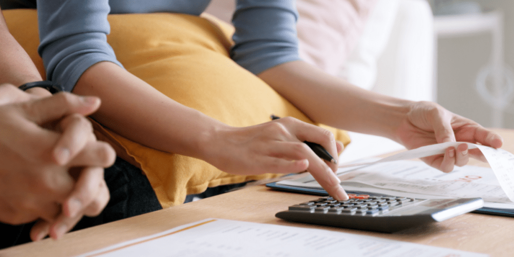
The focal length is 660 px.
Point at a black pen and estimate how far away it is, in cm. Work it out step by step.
Pixel: (315, 147)
Edges: (271, 115), (336, 163)
Size in pixels = sqrt((336 - 271)^2 + (163 - 115)^2) = 81 px
Physical size ≈ 8.1 cm
Distance = focal length * physical size / size in pixels = 660 * 8.1 / 81 = 66.0 cm
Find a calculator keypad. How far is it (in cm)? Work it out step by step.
Pixel: (354, 205)
Edges: (288, 207), (414, 201)
Size in pixels = sqrt((414 - 288)^2 + (207 - 201)^2) = 126 px
Physical size ≈ 11.6 cm
Distance = focal length * physical size / size in pixels = 660 * 11.6 / 126 = 60.8 cm
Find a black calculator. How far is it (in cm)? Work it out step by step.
Pixel: (378, 212)
Edges: (275, 215), (483, 205)
Size in pixels = sqrt((483 - 275)^2 + (215 - 205)^2) = 208 px
Physical size ≈ 18.7 cm
Distance = focal length * physical size / size in pixels = 660 * 18.7 / 208 = 59.3 cm
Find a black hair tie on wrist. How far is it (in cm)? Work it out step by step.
Pixel: (43, 85)
Edges: (18, 87), (63, 89)
Size in pixels = sqrt((63 - 18)^2 + (89 - 87)^2) = 45 px
Physical size ≈ 4.6 cm
Distance = focal length * physical size / size in pixels = 660 * 4.6 / 45 = 67.5 cm
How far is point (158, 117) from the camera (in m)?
0.722
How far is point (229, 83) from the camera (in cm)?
83.6
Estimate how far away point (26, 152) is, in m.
0.475
